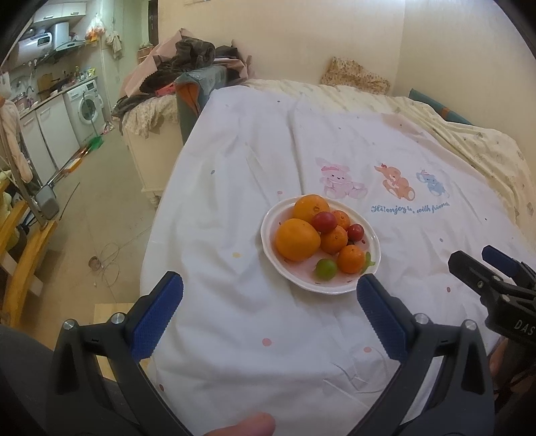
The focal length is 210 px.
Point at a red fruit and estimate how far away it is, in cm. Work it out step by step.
Location: (324, 221)
Edges: (316, 214), (332, 230)
Size in pixels = sqrt((332 - 316)^2 + (230 - 214)^2) = 23 px
Actual size: about 3.5 cm
Depth = focal length * actual size / size in pixels = 210 * 3.5 / 23 = 32.0 cm
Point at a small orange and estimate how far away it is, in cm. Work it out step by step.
Location: (296, 238)
Edges: (281, 225), (311, 255)
Size in pixels = sqrt((311 - 281)^2 + (255 - 225)^2) = 42 px
Actual size: about 6.1 cm
Depth = focal length * actual size / size in pixels = 210 * 6.1 / 42 = 30.5 cm
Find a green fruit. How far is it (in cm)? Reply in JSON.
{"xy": [326, 268], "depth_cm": 27.7}
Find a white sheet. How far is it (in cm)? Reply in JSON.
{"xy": [248, 342], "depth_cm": 20.4}
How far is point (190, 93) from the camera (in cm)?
43.4
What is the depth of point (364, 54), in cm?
122.1
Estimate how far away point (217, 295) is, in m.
0.238
